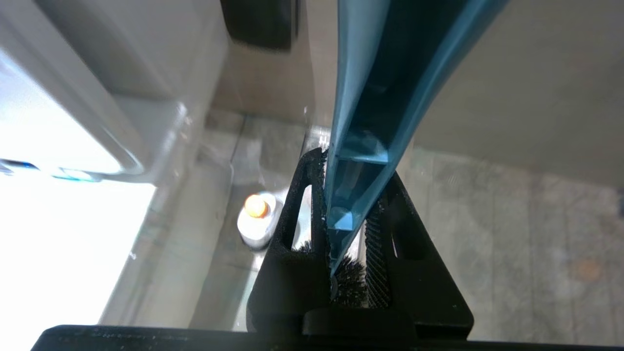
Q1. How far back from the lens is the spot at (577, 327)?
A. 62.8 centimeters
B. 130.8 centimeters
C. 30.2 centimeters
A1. A

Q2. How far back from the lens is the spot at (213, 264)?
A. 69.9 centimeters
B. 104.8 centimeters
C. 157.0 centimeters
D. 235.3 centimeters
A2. A

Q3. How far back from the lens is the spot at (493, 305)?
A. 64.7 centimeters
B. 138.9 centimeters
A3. A

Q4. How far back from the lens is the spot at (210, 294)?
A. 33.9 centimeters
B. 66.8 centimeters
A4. B

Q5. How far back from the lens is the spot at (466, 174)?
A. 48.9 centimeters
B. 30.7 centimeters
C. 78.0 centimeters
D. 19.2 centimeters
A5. C

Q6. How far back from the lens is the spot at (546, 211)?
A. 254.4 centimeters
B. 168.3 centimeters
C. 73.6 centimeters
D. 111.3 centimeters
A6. C

